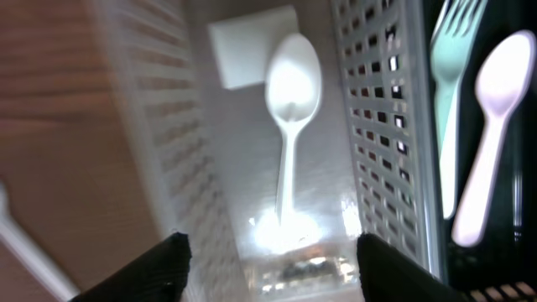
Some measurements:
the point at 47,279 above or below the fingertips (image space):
below
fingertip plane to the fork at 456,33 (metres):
0.13
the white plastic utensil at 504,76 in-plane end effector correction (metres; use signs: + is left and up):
-0.17, 0.04
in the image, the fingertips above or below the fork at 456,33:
below
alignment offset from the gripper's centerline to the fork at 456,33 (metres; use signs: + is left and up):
-0.13, 0.06
